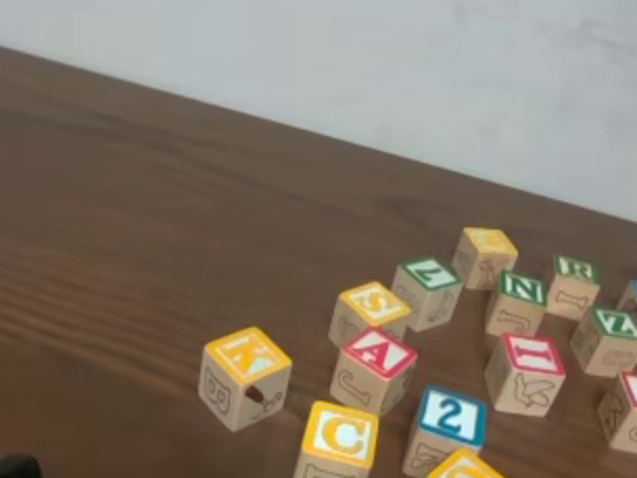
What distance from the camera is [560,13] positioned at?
1.756ft

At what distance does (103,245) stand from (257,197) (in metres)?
0.125

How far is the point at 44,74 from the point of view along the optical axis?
24.45 inches

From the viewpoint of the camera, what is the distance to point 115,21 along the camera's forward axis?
24.59 inches

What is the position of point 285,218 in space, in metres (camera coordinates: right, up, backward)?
(-0.022, 0.014, -0.484)

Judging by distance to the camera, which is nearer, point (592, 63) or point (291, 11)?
point (592, 63)

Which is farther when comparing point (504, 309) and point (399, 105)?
point (399, 105)

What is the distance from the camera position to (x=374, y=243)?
0.479 m

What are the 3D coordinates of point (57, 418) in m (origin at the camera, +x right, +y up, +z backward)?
(-0.112, -0.078, -0.300)

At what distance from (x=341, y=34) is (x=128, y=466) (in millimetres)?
414

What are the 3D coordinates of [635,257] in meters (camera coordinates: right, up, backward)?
(0.262, -0.015, -0.540)

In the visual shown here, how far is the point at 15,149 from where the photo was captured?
1.627ft

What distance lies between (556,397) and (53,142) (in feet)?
1.283

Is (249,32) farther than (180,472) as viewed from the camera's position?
Yes

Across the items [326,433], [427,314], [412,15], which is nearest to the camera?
[326,433]

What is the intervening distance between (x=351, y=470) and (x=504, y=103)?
0.402 metres

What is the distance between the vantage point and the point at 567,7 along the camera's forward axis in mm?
532

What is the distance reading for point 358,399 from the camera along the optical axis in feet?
1.078

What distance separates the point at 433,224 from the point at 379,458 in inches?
9.55

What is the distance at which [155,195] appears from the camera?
476 mm

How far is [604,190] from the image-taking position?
595mm

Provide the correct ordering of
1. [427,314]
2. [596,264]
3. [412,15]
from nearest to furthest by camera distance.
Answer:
1. [427,314]
2. [596,264]
3. [412,15]

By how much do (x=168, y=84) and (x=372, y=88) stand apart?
7.52 inches
